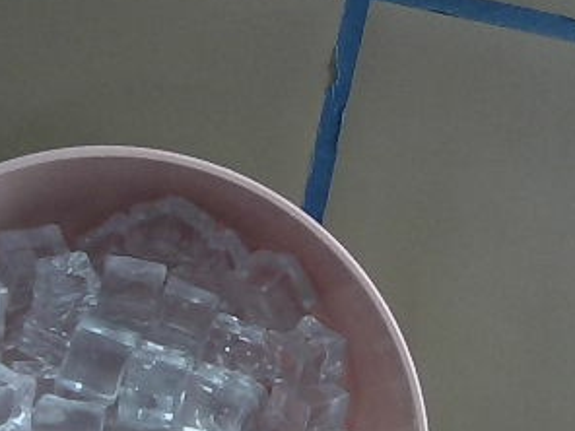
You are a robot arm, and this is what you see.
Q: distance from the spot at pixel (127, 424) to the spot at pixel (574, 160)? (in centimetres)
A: ~21.5 cm
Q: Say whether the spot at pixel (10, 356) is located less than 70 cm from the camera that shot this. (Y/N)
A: Y
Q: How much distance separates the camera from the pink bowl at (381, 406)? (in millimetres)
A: I'd say 317 mm.
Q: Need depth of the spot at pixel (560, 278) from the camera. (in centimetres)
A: That's 38.1 cm.
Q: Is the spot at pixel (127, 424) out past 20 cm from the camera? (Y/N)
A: Y
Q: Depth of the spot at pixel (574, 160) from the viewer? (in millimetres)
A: It's 384 mm away.
